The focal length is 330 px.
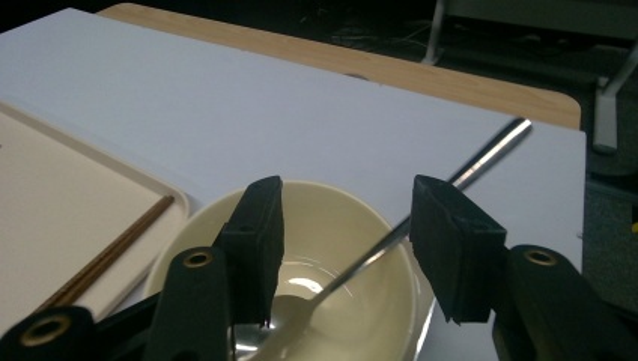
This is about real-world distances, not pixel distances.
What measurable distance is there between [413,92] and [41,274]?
366 mm

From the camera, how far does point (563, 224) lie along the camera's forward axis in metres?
0.24

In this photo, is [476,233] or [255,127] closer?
[476,233]

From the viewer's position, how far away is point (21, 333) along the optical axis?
51 millimetres

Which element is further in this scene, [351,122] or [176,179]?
[351,122]

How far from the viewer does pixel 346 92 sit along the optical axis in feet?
1.20

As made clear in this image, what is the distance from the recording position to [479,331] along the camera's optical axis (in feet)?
0.63

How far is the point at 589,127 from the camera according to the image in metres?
1.29

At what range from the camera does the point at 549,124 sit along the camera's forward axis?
34.3 centimetres

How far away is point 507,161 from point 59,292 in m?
0.35

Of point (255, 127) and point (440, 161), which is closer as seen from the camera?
point (440, 161)

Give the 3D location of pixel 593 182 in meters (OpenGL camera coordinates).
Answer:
(0.929, -0.004, -1.090)

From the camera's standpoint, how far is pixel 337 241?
19.1 centimetres

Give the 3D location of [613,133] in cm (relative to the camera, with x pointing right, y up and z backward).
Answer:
(111.5, 18.3, -122.3)

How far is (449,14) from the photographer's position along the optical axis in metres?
1.51

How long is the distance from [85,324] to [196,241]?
4.78 inches

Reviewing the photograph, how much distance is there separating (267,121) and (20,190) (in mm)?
226
